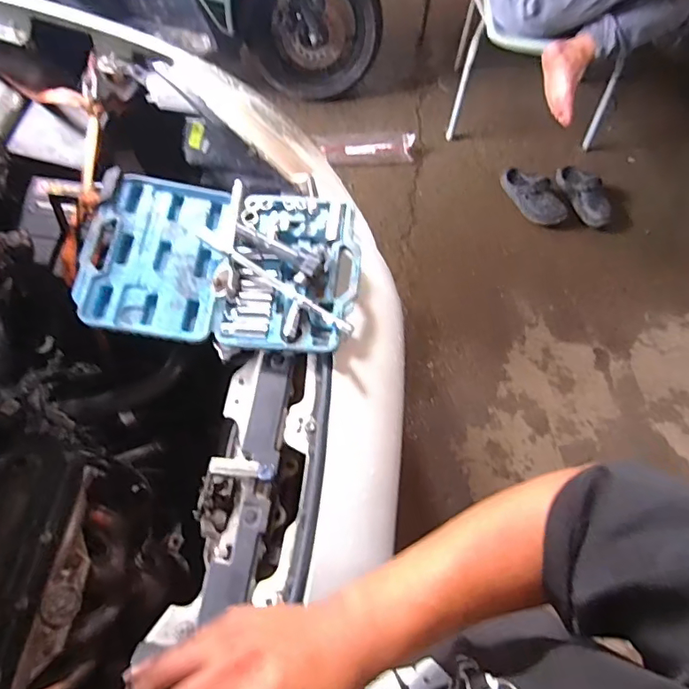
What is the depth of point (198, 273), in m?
0.712
